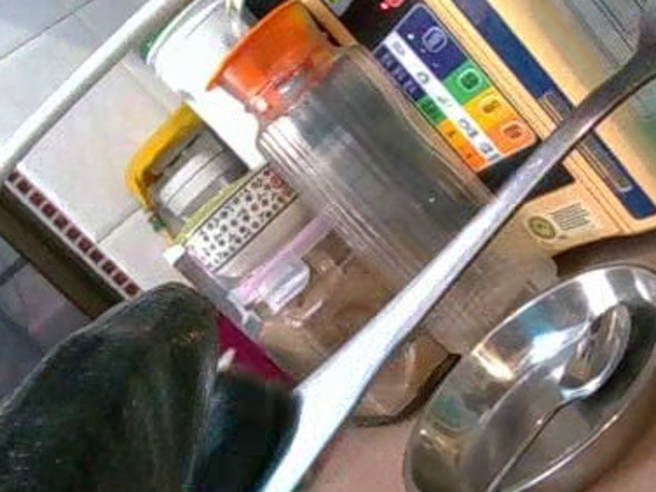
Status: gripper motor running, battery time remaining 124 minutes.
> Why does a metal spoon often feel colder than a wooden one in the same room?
Metal conducts heat away from your hand faster than wood does.
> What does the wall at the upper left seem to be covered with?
Pale ceramic tiles
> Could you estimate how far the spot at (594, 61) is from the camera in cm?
~32.6 centimetres
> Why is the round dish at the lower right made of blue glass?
It isn't blue glass; the round dish is shiny, silver-coloured metal.
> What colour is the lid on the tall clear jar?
The lid on the tall clear jar is orange.
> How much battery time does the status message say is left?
124 minutes
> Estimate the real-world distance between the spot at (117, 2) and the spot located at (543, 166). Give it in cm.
~102.7 centimetres
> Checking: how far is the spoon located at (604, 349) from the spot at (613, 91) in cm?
~21.1 centimetres
